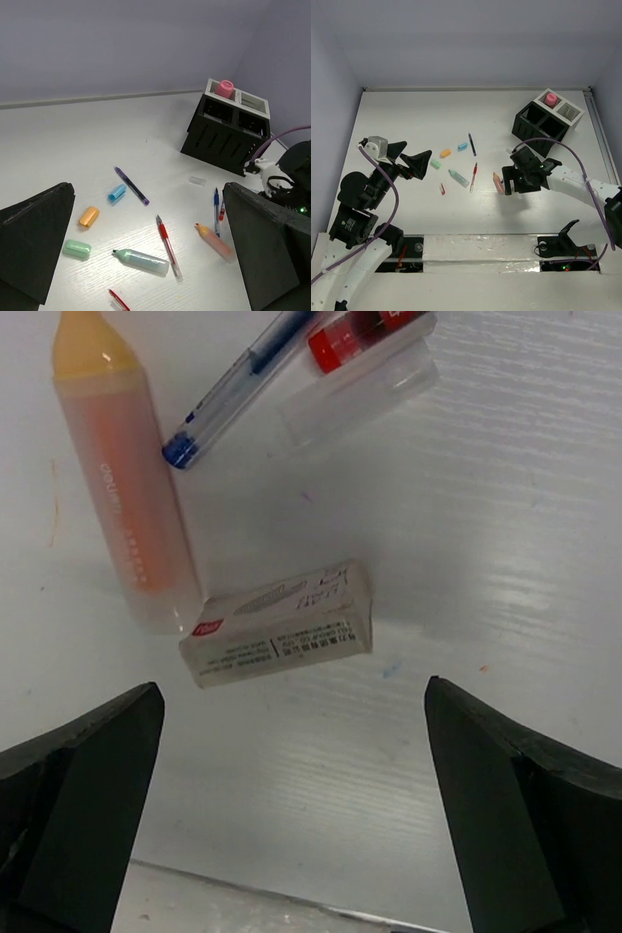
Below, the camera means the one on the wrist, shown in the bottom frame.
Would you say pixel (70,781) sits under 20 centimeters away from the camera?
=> yes
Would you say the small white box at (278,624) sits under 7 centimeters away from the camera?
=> no
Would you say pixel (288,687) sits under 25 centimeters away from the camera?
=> yes
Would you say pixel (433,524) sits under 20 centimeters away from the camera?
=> yes
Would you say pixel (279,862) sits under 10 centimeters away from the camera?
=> no
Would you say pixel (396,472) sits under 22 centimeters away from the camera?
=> yes
